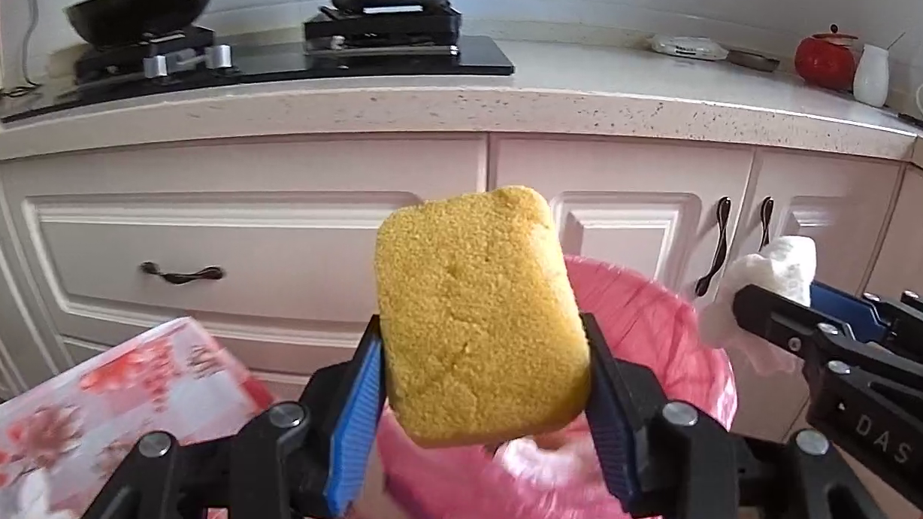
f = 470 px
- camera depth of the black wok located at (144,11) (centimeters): 52.5
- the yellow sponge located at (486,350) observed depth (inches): 4.0
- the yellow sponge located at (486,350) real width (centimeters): 4.7
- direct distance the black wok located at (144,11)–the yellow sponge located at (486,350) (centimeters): 75.4
